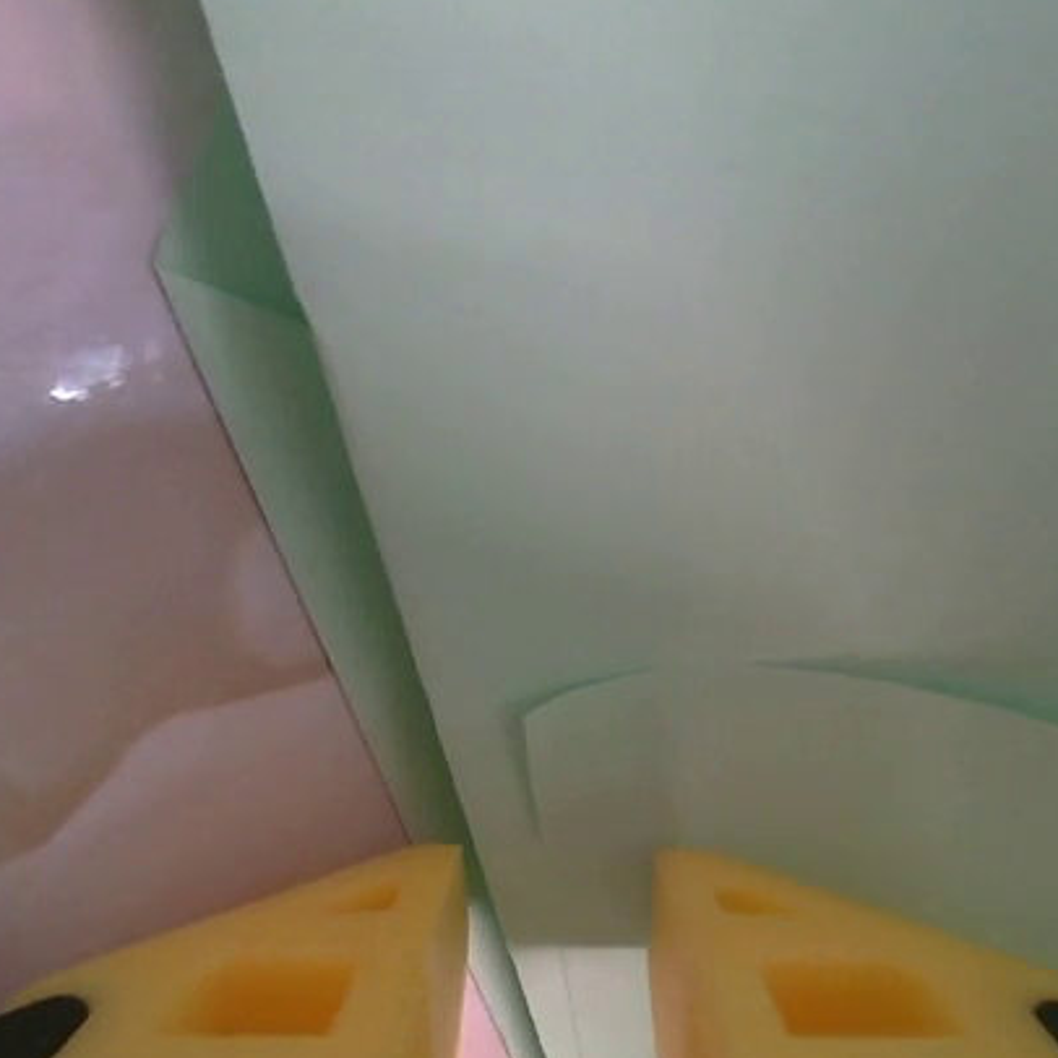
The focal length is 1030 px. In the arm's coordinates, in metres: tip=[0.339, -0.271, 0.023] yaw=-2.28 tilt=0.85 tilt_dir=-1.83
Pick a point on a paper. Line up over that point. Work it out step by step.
Paper: pixel (832, 274)
Where the gripper would land: (557, 892)
Error right in the picture: about 0.001 m
Error up in the picture: about 0.054 m
Picture right, in the arm's axes = (cos(yaw), sin(yaw)) = (cos(-2.28), sin(-2.28)) = (-0.651, -0.759)
Picture up, in the arm's axes = (-sin(yaw), cos(yaw)) = (0.759, -0.651)
Move = error right * picture right + error up * picture up = 0.001 * (-0.651, -0.759) + 0.054 * (0.759, -0.651) = (0.040, -0.036) m
New position = tip + move = (0.339, -0.271) + (0.040, -0.036) = (0.379, -0.307) m
Distance to move = sqrt(0.040^2 + (-0.036)^2) = 0.054 m
Lined up before the move (within 0.02 m)? 0.054 >= 0.02, so no
